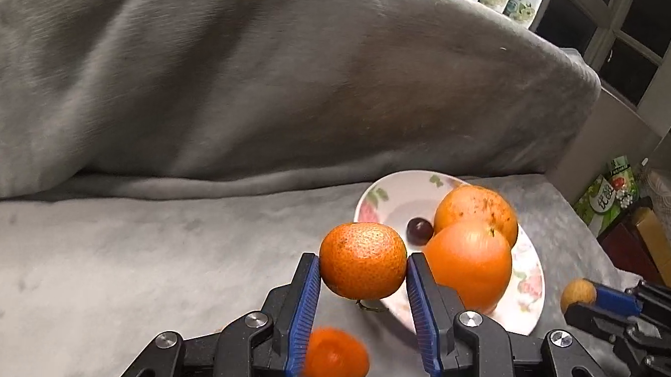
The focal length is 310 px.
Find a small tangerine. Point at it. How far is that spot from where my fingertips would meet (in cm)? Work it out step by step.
Where the fingertips would meet: at (363, 262), depth: about 13.1 cm
Small tangerine: at (360, 275), depth: about 10.7 cm
Forward = object depth - fingertip depth = 10.7 - 13.1 = -2.4 cm
Right of the fingertips: about -0.1 cm
Down from the fingertips: about -0.1 cm
Straight-line distance = sqrt(forward^2 + right^2 + down^2) = sqrt((-2.4)^2 + (-0.1)^2 + (-0.1)^2) = 2.4 cm
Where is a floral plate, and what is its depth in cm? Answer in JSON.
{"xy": [384, 194], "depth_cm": 26.0}
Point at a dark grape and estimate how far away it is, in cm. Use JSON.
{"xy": [419, 229], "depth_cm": 25.3}
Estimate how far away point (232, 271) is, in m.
0.191
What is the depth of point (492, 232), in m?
0.181
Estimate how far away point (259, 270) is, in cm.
19.9
